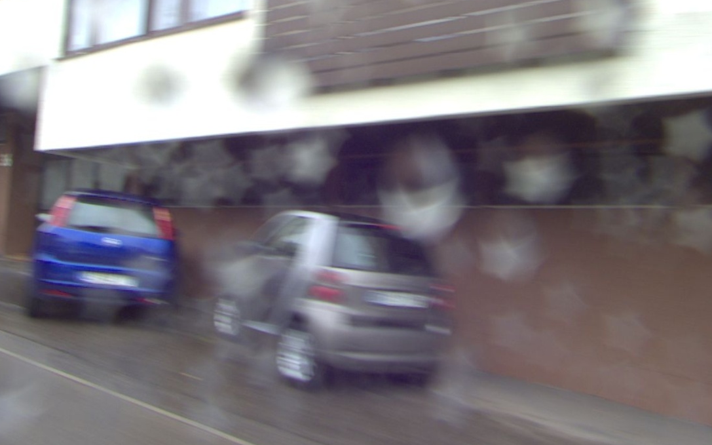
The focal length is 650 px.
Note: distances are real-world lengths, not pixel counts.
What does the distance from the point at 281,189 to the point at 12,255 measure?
25.1 feet

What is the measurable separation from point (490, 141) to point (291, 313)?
3.17 m

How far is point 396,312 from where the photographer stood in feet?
19.1

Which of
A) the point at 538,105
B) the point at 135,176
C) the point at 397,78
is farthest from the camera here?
the point at 135,176

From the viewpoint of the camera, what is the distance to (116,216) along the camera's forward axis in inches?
278

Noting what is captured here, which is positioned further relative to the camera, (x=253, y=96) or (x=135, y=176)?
(x=135, y=176)

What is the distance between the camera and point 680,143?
21.7ft

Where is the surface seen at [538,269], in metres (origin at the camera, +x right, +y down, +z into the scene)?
(2.05, 0.51, 7.31)

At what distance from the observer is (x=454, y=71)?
6104 millimetres

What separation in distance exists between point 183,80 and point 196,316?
2984 mm

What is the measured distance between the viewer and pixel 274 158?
961 cm

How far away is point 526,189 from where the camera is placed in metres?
7.53

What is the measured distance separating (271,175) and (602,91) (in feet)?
18.5

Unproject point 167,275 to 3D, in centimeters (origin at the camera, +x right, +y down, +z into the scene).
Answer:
(-211, 57, 720)

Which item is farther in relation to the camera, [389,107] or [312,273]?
[389,107]

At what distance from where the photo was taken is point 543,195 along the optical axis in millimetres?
7408

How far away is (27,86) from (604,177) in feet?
32.4

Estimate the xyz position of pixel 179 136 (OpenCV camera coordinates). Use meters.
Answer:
(-2.26, -1.06, 8.25)

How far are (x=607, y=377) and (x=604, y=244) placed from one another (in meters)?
1.33

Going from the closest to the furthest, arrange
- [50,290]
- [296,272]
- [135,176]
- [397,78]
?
[296,272] < [397,78] < [50,290] < [135,176]

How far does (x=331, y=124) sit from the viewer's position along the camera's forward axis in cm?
685

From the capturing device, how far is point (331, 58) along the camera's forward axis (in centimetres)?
676

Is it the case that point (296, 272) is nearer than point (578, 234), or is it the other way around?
point (296, 272)
